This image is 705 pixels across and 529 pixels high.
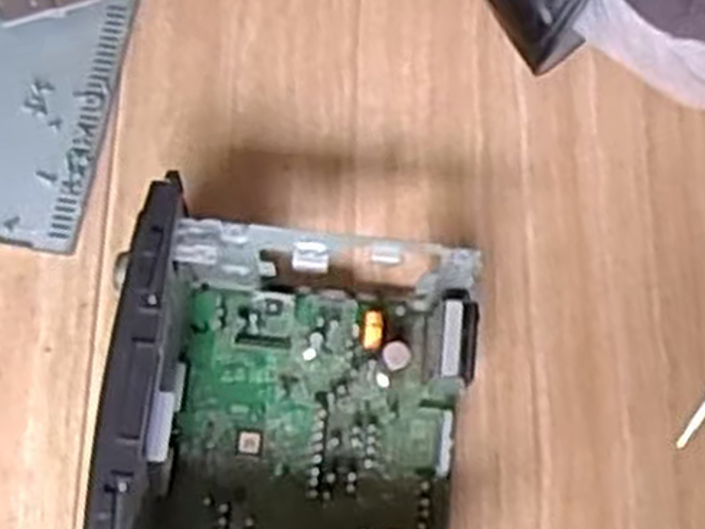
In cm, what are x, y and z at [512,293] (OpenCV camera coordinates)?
(9.4, 1.7, 63.8)

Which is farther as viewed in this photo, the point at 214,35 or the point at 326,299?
the point at 214,35

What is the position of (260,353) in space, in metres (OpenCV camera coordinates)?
(-0.051, 0.050, 0.608)

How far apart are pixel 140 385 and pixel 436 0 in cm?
34.2

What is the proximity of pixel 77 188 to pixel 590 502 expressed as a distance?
13.77 inches

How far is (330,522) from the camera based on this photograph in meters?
0.58

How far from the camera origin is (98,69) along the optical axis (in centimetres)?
68.0

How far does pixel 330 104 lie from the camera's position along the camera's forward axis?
2.226 feet

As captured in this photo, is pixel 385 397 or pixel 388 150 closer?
pixel 385 397

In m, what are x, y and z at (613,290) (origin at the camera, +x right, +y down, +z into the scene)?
(0.153, 0.015, 0.639)

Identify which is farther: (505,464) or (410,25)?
(410,25)

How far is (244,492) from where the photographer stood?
0.58m

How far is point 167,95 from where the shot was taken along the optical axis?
676 mm

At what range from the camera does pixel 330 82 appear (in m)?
0.68

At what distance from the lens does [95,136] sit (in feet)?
2.18

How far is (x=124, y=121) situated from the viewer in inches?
26.24

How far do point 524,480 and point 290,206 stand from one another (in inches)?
8.27

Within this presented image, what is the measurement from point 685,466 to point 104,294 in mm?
345

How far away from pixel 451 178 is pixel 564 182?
0.224 feet

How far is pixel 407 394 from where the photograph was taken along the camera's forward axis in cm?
60.5

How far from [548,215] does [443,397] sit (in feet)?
0.44
